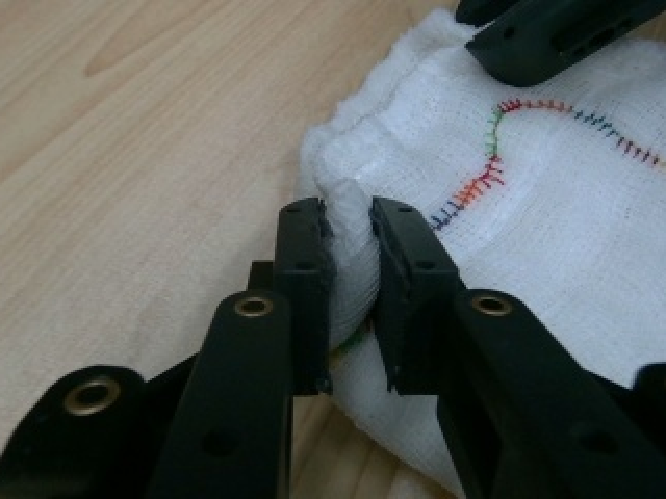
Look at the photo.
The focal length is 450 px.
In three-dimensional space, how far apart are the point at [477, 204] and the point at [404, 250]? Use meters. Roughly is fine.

Somewhere around 0.03 m.

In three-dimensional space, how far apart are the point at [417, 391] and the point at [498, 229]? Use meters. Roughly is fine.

Somewhere around 0.04 m.

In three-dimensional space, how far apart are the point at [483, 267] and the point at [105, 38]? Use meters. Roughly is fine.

Somewhere around 0.13 m.

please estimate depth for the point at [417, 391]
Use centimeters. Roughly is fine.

The depth is 8 cm.

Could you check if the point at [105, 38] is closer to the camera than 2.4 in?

Nope.

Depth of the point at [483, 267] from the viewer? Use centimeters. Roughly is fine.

I'd estimate 10 cm.

